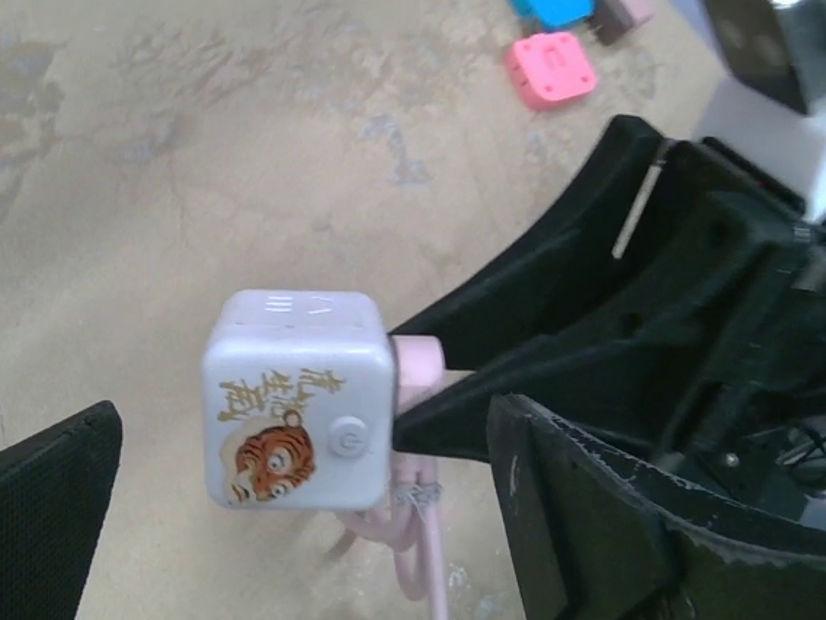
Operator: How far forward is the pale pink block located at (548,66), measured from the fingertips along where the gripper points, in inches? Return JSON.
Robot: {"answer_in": 14.4}
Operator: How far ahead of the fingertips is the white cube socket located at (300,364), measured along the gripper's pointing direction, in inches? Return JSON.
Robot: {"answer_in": 1.0}
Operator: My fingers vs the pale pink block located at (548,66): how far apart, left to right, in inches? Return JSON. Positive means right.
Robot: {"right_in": 6.4}
